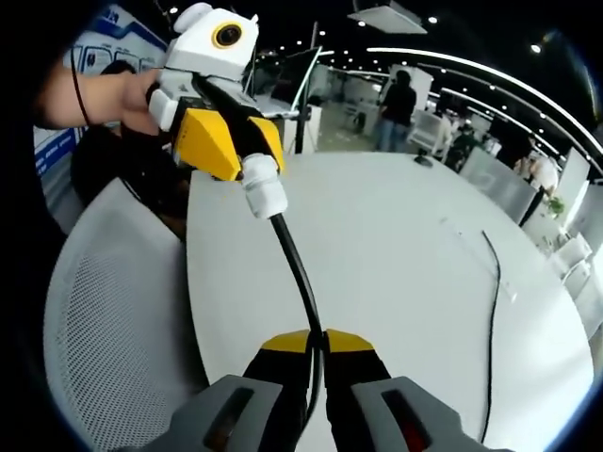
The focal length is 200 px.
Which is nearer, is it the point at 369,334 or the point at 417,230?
the point at 369,334

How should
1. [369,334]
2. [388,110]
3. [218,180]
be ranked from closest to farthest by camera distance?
[369,334]
[218,180]
[388,110]

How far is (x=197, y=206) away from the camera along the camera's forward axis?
0.39 m

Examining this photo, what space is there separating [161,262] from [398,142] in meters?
3.11

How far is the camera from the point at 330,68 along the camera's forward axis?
146.60 inches

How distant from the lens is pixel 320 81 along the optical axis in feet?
12.87

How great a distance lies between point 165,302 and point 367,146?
3.64m

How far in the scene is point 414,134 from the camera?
2377 mm

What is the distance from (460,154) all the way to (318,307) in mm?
2564

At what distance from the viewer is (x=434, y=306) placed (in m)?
0.26

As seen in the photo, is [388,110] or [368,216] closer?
[368,216]

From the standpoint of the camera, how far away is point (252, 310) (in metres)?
0.24

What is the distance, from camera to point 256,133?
0.11 meters

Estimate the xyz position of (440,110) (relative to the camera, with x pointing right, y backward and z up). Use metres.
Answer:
(2.112, -2.263, 1.998)

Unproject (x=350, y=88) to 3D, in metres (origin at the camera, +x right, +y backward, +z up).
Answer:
(1.019, -3.981, 3.636)

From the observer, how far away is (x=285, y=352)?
0.08 meters

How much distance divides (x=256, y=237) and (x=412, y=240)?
30.9 centimetres

